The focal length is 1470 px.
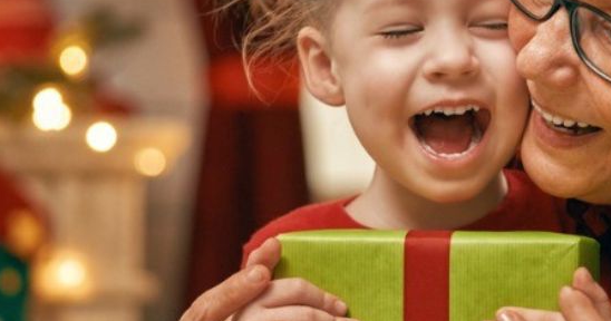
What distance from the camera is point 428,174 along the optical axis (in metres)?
1.19

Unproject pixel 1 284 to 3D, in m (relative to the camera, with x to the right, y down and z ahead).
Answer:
(-0.64, 0.26, 3.10)

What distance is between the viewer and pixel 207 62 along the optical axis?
11.4 ft

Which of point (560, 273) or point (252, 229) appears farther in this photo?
point (252, 229)

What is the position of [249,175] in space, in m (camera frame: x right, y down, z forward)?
(-0.13, 0.04, 3.49)

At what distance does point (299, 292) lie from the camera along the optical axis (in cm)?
100

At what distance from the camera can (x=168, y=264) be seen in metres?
3.74

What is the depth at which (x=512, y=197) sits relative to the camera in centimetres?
127

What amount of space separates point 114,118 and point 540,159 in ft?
7.33

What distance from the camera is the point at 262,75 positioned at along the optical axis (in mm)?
3275

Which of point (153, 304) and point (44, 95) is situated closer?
point (44, 95)

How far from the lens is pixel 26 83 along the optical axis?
10.3 feet

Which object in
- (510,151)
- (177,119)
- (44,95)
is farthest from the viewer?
(177,119)

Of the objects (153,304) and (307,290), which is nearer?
(307,290)

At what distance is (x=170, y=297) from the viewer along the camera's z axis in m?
3.71

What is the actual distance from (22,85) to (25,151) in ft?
0.47

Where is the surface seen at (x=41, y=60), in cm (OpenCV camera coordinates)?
(-59, -22, 329)

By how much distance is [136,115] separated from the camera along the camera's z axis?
3599 millimetres

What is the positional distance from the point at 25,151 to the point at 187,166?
0.64 meters

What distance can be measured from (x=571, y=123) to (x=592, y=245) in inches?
5.6

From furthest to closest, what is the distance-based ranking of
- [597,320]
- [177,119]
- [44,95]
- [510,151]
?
[177,119]
[44,95]
[510,151]
[597,320]

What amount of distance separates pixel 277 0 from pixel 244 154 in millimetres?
2085

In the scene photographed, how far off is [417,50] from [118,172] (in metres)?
2.10
